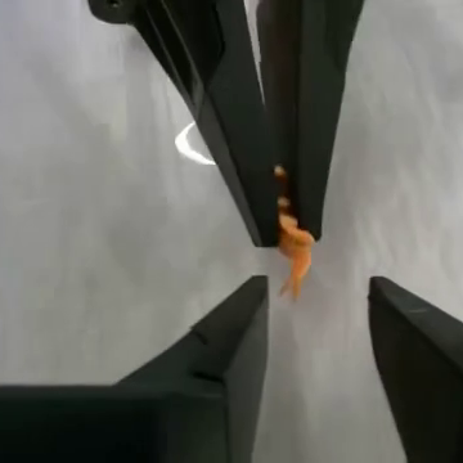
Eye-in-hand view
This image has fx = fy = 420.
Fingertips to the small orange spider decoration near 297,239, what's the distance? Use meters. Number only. 0.025
